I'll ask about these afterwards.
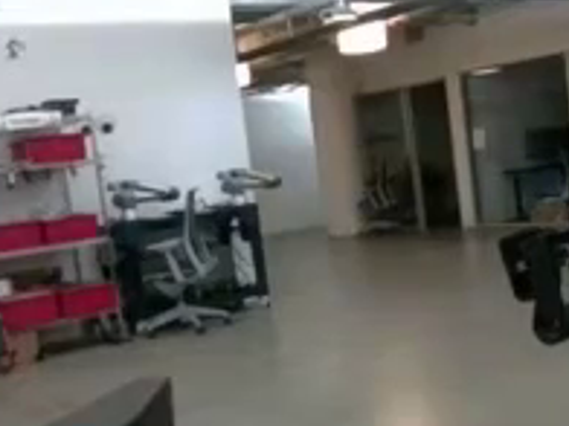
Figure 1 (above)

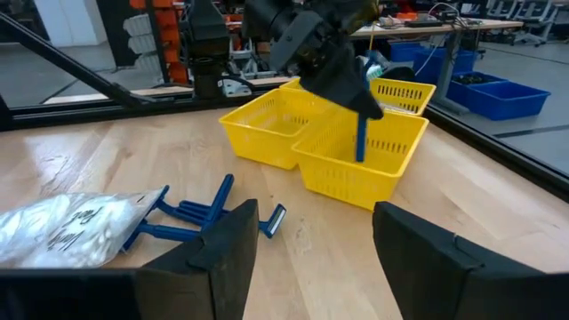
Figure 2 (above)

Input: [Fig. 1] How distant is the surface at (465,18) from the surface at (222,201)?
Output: 1.78 m
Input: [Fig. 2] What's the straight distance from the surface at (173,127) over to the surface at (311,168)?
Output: 0.30 m
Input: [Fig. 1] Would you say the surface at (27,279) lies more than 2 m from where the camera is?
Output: Yep
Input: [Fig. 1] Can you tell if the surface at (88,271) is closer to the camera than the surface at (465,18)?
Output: Yep
